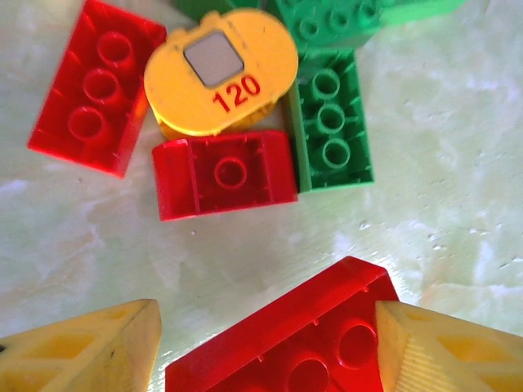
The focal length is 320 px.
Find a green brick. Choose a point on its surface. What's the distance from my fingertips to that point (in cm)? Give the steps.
Where the fingertips would meet: pixel (265, 296), depth: about 9.5 cm
Green brick: pixel (322, 104), depth: about 14.8 cm
Forward = object depth - fingertip depth = 14.8 - 9.5 = 5.3 cm
Right of the fingertips: about 2.7 cm
Down from the fingertips: about -7.2 cm
Straight-line distance = sqrt(forward^2 + right^2 + down^2) = sqrt(5.3^2 + 2.7^2 + (-7.2)^2) = 9.3 cm
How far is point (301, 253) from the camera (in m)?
0.159
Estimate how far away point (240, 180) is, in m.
0.134
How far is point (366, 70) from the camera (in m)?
0.174
